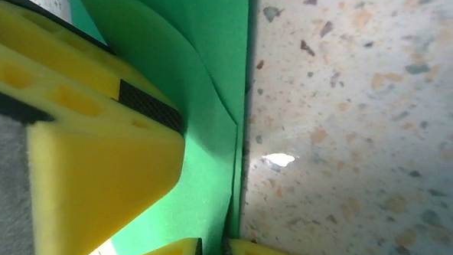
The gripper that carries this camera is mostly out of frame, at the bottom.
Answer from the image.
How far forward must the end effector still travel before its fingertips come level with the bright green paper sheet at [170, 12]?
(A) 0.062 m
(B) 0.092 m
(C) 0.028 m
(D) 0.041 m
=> (C) 0.028 m
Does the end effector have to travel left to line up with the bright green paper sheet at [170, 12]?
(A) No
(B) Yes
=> (B) Yes
